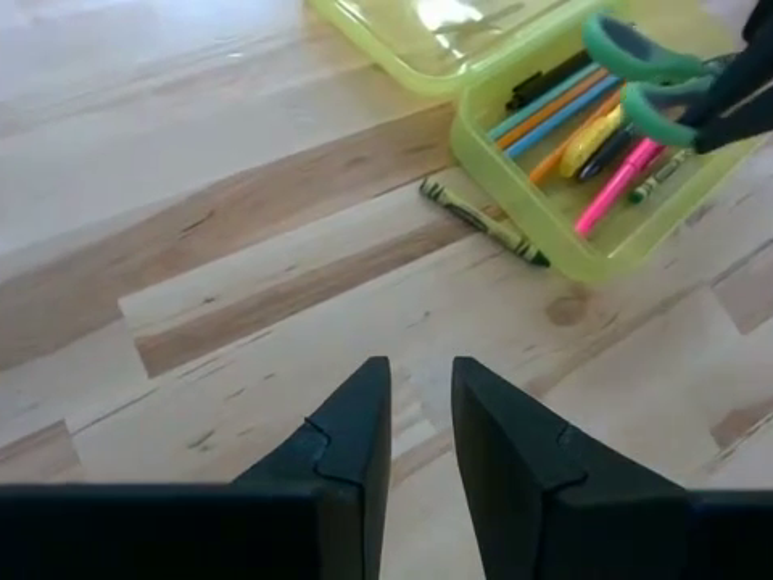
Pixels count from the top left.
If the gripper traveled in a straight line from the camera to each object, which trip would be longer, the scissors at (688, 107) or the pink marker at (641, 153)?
the pink marker
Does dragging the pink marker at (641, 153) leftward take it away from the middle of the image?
no
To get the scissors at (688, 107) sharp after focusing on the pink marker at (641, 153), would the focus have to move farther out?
no
